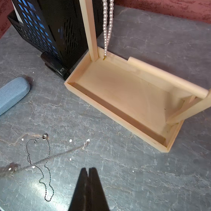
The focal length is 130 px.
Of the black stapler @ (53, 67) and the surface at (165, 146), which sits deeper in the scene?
The black stapler @ (53, 67).
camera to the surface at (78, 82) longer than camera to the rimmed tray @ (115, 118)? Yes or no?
Yes.
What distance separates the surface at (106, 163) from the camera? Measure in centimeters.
Approximately 32.3 cm.
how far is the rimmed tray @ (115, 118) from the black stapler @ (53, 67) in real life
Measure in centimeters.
Approximately 23.1 cm.
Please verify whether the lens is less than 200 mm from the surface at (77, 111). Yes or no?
No.
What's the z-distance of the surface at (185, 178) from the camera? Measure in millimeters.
Approximately 315 mm.
